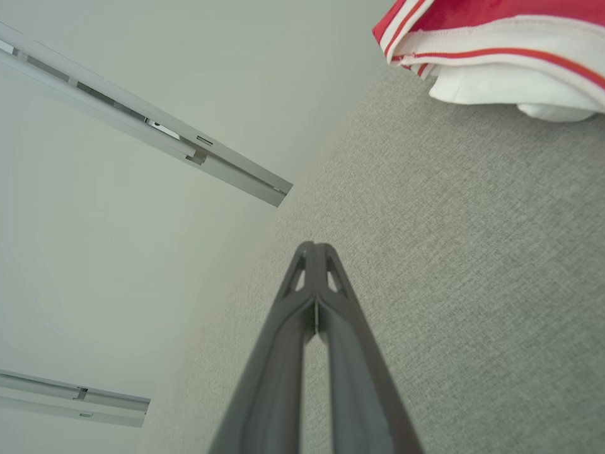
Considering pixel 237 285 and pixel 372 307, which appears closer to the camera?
pixel 372 307

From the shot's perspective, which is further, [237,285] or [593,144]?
[237,285]

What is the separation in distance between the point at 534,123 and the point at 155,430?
63.7 centimetres

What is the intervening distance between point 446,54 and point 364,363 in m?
0.173

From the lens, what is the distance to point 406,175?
0.742 ft

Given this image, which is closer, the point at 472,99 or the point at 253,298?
the point at 472,99

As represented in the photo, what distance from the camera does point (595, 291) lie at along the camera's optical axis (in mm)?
115

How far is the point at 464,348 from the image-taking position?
14.7 cm

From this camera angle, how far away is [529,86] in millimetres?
134

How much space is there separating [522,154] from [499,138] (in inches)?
0.78

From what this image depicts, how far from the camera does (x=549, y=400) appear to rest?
0.115m

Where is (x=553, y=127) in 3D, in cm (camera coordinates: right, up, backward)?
(12.6, 5.0, -15.2)

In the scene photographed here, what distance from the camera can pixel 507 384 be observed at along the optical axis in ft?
0.420

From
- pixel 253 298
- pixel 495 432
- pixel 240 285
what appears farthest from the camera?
pixel 240 285

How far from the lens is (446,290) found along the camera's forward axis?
165 mm

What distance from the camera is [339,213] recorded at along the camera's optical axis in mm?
282

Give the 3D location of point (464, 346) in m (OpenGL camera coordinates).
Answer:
(0.077, -0.057, -0.147)

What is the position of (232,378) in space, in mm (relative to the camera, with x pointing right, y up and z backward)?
(-71, -155, -320)

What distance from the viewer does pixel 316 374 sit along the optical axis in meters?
0.220

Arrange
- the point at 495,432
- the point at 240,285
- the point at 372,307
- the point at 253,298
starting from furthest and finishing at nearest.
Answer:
1. the point at 240,285
2. the point at 253,298
3. the point at 372,307
4. the point at 495,432

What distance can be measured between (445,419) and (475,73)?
17.3 cm

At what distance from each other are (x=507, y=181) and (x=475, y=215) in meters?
0.023

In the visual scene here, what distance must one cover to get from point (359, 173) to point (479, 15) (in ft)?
0.484
